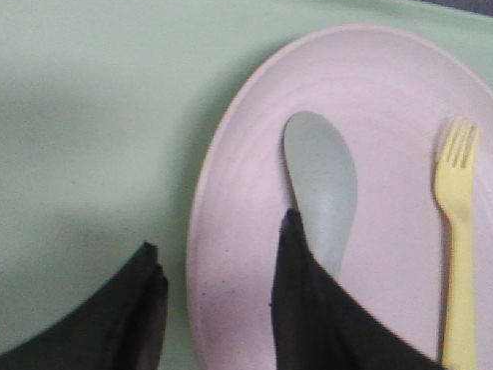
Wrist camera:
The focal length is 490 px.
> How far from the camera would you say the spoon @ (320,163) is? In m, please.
Around 0.204 m
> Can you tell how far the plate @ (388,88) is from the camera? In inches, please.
Around 9.7 in
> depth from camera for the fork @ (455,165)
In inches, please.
Around 10.3 in
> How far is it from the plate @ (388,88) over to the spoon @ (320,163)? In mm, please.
Around 70 mm
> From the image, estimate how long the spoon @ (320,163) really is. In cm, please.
Around 6.3 cm
